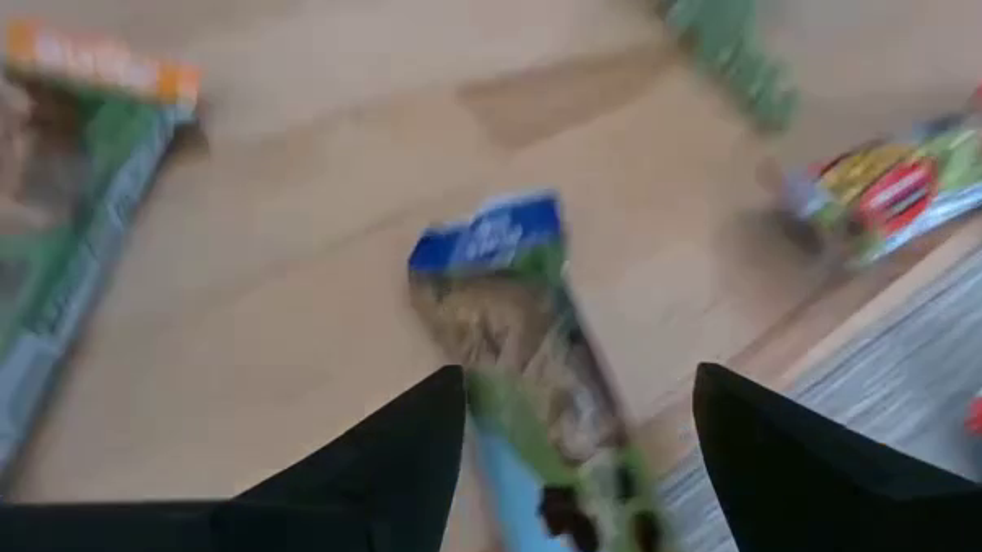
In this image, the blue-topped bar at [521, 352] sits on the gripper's left.
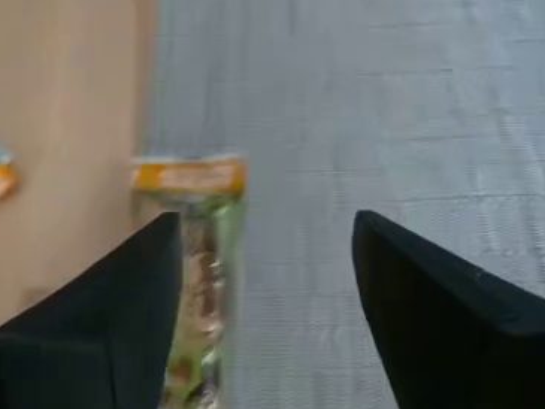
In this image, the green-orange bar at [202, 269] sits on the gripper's left.
